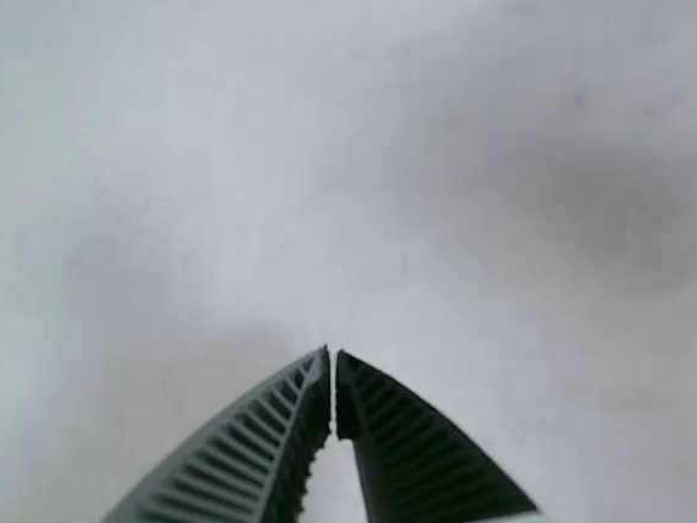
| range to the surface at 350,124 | 18.2cm. |
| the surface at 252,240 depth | 17.9cm. |
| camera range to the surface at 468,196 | 17.2cm. |
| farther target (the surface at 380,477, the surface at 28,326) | The surface at 28,326. |
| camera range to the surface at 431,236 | 17.2cm. |
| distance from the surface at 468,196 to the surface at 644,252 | 5.3cm. |
